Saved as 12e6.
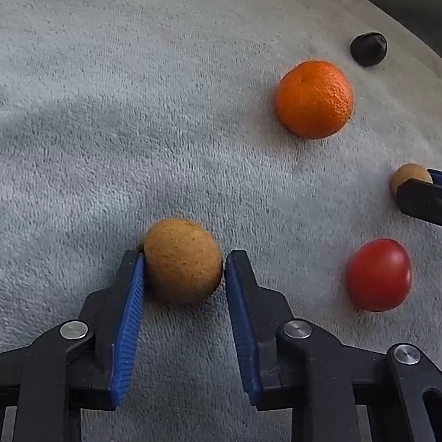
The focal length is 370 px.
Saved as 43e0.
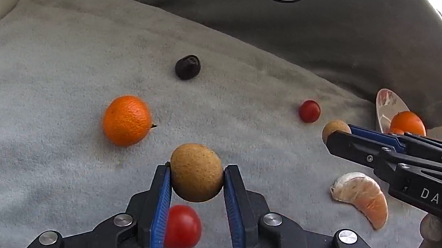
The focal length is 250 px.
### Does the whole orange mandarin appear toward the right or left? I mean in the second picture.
left

